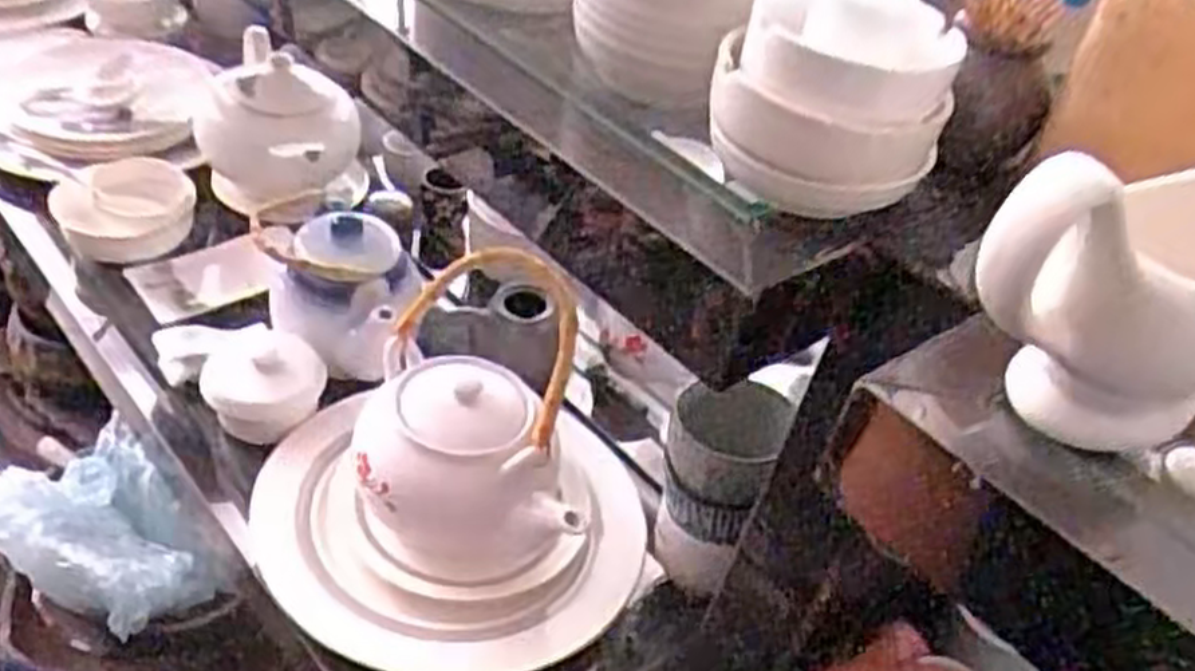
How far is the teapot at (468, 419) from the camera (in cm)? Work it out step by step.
Edges: (481, 247), (479, 586)
Actual size ≈ 21.3 cm
Size in the image = √((481 - 479)² + (586 - 247)²) = 339 px
Focal length ≈ 1070 px
Distance = focal length × actual size / size in the image = 1070 × 21.3 / 339 = 67.2 cm
